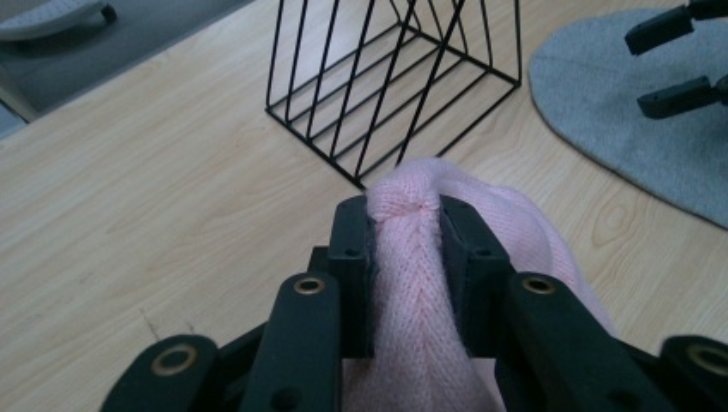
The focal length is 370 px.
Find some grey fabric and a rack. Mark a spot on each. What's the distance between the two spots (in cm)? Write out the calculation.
Grey fabric: at (589, 79), depth ~ 35.0 cm
Rack: at (364, 98), depth ~ 35.9 cm
Difference across the image ~ 21.4 cm
Depth difference = 35.9 - 35.0 = 0.9 cm
Straight-line distance = sqrt(difference across the image**2 + depth difference**2) = sqrt(21.4**2 + 0.9**2) = 21.4 cm
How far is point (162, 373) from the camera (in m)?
0.054
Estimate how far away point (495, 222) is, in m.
0.126
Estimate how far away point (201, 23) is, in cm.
147.7
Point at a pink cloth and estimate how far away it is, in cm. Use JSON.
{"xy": [421, 375], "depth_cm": 7.8}
